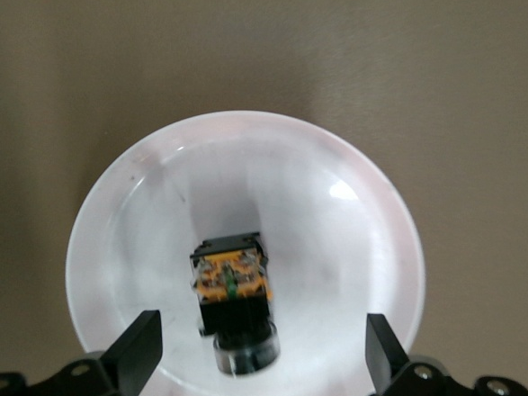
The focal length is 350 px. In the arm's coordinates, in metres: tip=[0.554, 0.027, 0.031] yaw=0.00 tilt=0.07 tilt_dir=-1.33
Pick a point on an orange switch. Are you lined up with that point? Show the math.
Orange switch: at (232, 288)
Where the gripper would land: (267, 312)
Error right in the image ~ -0.017 m
Error up in the image ~ 0.014 m
Image right, in the arm's axes = (cos(yaw), sin(yaw)) = (cos(0.00), sin(0.00)) = (1.000, 0.000)
Image up, in the arm's axes = (-sin(yaw), cos(yaw)) = (0.000, 1.000)
Move = error right * image right + error up * image up = -0.017 * (1.000, 0.000) + 0.014 * (0.000, 1.000) = (-0.017, 0.014) m
New position = tip + move = (0.554, 0.027) + (-0.017, 0.014) = (0.537, 0.041) m
Distance to move = sqrt((-0.017)**2 + 0.014**2) = 0.022 m
Lined up (within 0.02 m)? 0.022 >= 0.02, so no
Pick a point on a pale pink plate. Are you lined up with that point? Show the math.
Pale pink plate: at (360, 184)
Where the gripper would land: (267, 312)
Error right in the image ~ 0.048 m
Error up in the image ~ 0.061 m
Image right, in the arm's axes = (cos(yaw), sin(yaw)) = (cos(0.00), sin(0.00)) = (1.000, 0.000)
Image up, in the arm's axes = (-sin(yaw), cos(yaw)) = (0.000, 1.000)
Move = error right * image right + error up * image up = 0.048 * (1.000, 0.000) + 0.061 * (0.000, 1.000) = (0.048, 0.061) m
New position = tip + move = (0.554, 0.027) + (0.048, 0.061) = (0.602, 0.088) m
Distance to move = sqrt(0.048**2 + 0.061**2) = 0.078 m
Lined up (within 0.02 m)? 0.078 >= 0.02, so no
